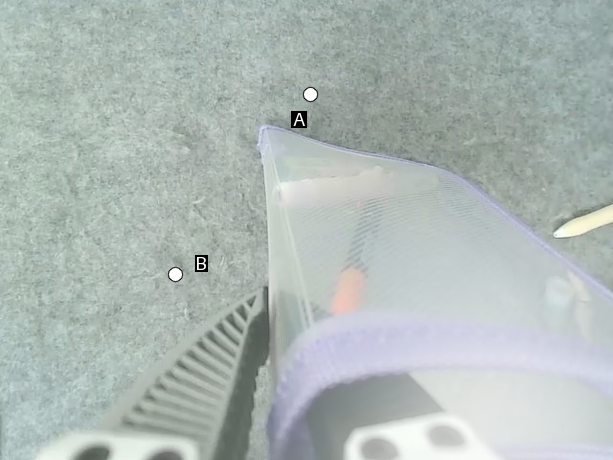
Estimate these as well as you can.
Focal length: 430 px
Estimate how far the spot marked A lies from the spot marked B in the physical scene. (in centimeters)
14.3 cm

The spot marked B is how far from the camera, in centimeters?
27.1 cm

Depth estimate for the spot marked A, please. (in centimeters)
27.8 cm

